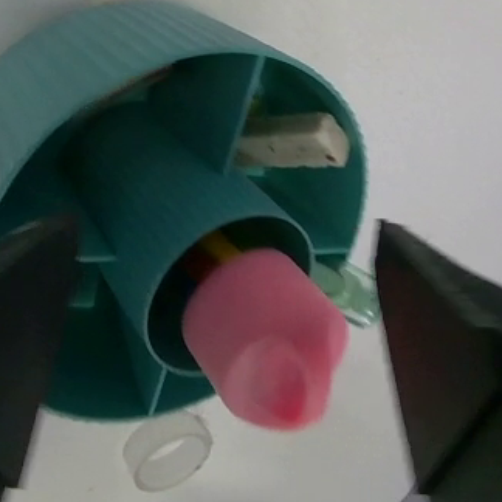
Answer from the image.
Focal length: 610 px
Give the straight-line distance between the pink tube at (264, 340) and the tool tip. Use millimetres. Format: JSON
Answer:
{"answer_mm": 32}
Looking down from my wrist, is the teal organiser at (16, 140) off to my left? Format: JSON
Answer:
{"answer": true}
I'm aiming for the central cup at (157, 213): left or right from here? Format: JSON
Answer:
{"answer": "left"}
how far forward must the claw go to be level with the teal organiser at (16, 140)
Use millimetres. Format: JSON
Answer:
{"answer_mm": 32}
